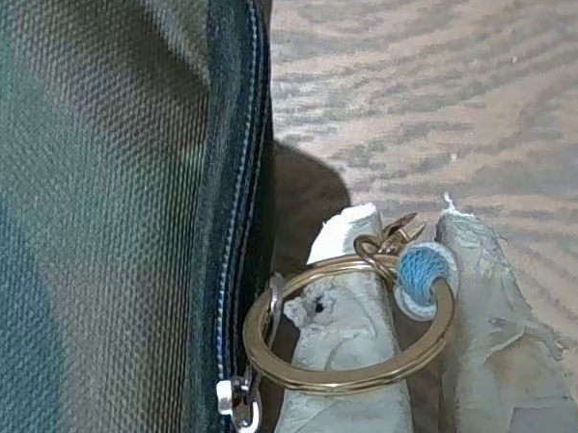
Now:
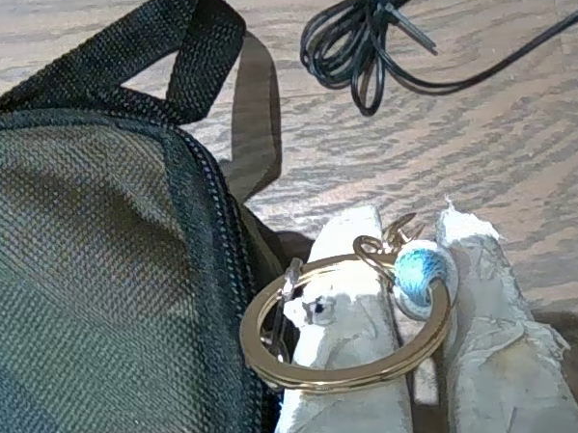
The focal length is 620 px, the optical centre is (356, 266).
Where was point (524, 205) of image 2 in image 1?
[500, 110]
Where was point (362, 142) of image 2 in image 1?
[346, 14]
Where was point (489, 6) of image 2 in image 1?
out of view
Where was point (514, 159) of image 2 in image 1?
[498, 62]
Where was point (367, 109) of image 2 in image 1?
out of view
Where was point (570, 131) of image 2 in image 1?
[557, 44]
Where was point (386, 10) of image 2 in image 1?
out of view
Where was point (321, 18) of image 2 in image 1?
out of view
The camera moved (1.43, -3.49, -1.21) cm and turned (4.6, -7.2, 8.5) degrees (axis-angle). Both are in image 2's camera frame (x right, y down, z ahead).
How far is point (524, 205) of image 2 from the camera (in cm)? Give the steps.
Same point in image 1: (500, 110)
Lens distortion: small
Without the rotation = (500, 110) rotated by (-4.6, 7.2, -8.5) degrees = (559, 132)
Shift in y = 132 - 205 = -73 px
Pixels from centre = 132 - 266 = -134 px
Depth = (focal length * move down - pixels from centre * move ahead) / shift = (620 * (-3.49) - (-134) * (-1.21)) / (-73) = (-2163.8 - 162.14) / (-73) = -2325.94 / (-73) = 31.9 cm
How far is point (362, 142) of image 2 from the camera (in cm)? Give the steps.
Same point in image 1: (346, 14)
Lens distortion: small
Without the rotation = (346, 14) rotated by (-4.6, 7.2, -8.5) degrees = (390, 68)
Shift in y = 68 - 142 = -74 px
Pixels from centre = 68 - 266 = -198 px
Depth = (focal length * move down - pixels from centre * move ahead) / shift = (620 * (-3.49) - (-198) * (-1.21)) / (-74) = (-2163.8 - 239.58) / (-74) = -2403.38 / (-74) = 32.5 cm
